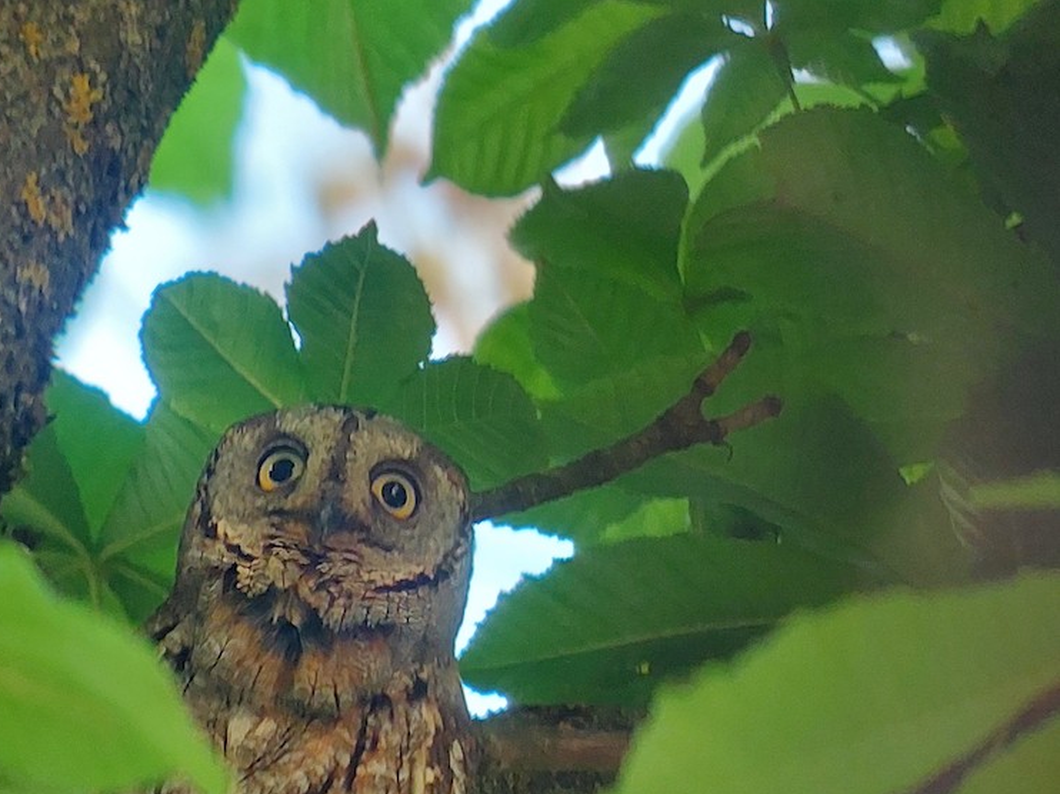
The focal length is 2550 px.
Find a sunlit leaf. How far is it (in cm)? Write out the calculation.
Pixel: (640, 614)
Opposite edges: (462, 661), (843, 566)
Span in the image = √((843 − 462)² + (661 − 566)²) = 393 px
True span ≈ 8.0 cm
Depth = focal length × true span / span in the image = 2550 × 8.0 / 393 = 51.9 cm
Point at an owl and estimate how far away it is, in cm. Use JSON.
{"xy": [309, 781], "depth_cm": 63.5}
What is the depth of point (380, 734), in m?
0.645
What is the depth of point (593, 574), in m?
0.517
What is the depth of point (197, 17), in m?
0.541
